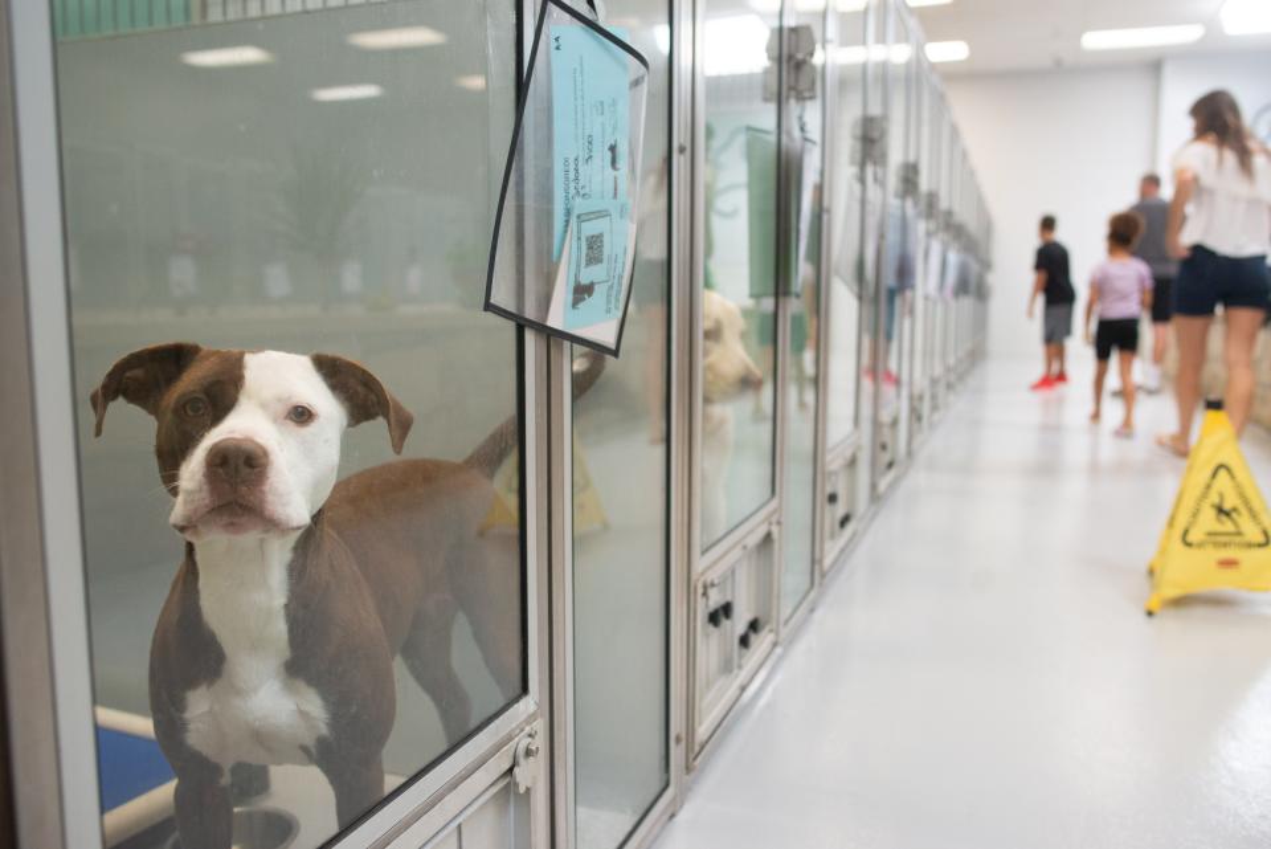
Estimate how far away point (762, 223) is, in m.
2.238
